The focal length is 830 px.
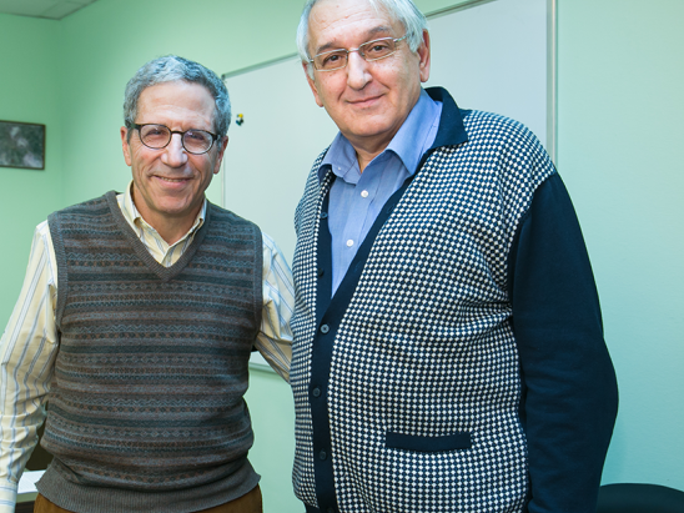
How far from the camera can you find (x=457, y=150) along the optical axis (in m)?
1.27

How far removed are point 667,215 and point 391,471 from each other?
1034 millimetres

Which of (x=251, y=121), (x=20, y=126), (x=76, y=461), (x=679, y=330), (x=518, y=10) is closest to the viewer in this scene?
(x=76, y=461)

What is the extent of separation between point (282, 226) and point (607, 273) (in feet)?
4.64

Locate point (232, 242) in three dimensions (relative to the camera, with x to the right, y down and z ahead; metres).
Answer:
(-0.21, -0.03, 1.59)

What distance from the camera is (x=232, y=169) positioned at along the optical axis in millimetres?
3417

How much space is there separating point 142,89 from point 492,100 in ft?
3.55

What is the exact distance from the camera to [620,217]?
6.51 ft

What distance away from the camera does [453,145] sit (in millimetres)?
1273

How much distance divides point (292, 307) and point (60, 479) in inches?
21.4

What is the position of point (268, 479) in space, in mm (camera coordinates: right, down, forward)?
(-292, 892, 3266)

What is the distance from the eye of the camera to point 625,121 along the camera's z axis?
198 cm

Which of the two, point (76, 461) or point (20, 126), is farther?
point (20, 126)

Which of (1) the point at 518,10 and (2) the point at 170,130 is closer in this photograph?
(2) the point at 170,130

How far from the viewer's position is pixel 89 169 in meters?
4.57

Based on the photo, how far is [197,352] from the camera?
1470 mm

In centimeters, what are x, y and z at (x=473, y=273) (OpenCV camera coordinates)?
(19, 3, 120)

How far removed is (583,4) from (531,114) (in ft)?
0.93

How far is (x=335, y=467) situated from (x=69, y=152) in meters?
4.01

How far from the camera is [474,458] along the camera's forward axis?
1.19 m

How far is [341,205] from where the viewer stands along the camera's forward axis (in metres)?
1.41

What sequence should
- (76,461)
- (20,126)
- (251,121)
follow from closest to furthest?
(76,461)
(251,121)
(20,126)

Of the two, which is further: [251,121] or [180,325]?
[251,121]
